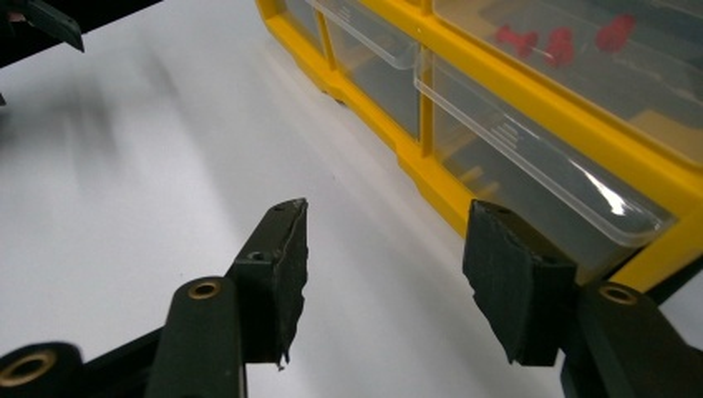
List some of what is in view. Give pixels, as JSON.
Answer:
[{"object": "bottom clear drawer", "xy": [529, 166]}]

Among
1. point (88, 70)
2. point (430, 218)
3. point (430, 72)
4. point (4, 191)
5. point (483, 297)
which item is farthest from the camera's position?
point (88, 70)

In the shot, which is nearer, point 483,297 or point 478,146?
point 483,297

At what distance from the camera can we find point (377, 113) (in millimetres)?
268

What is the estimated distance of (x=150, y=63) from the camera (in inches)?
16.29

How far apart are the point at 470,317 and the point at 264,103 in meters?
0.25

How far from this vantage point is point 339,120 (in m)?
0.30

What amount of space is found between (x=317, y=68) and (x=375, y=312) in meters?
0.21

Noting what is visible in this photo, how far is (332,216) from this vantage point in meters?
0.25

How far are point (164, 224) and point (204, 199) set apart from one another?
3.4cm

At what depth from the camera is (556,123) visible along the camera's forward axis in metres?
0.12

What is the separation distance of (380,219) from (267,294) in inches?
6.88

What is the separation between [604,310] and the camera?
6.3 centimetres

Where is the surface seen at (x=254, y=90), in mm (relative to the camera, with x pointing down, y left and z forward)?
(-106, 94, 351)

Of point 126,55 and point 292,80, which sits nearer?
point 292,80

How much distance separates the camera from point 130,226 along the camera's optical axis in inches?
11.04

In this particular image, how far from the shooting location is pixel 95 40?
0.47m

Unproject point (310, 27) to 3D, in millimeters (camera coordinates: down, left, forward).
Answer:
(-147, 35, 308)
